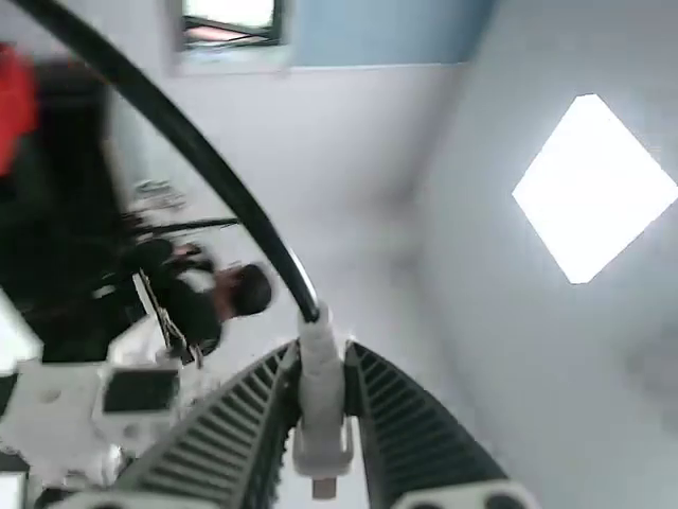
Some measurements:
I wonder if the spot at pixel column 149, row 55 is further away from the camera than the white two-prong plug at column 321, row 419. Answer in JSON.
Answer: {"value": true}
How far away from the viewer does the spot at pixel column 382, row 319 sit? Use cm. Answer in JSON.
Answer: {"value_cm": 320.6}
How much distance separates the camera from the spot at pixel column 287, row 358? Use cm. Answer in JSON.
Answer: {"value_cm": 11.5}
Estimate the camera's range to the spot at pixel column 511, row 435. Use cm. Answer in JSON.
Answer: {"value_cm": 260.7}
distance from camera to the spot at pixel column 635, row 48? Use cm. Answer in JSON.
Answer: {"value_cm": 162.1}
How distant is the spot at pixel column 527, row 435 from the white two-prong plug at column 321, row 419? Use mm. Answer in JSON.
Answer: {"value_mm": 2705}
